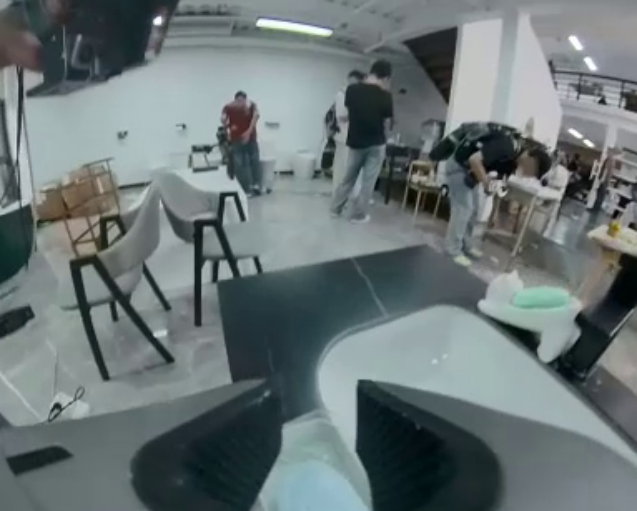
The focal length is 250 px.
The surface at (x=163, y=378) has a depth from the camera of 0.98 metres.
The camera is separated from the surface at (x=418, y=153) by 3.40 metres.
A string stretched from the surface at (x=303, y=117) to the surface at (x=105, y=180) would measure 3.85 metres.
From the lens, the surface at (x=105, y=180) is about 2.14 metres away.
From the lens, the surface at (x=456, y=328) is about 0.38 metres away.
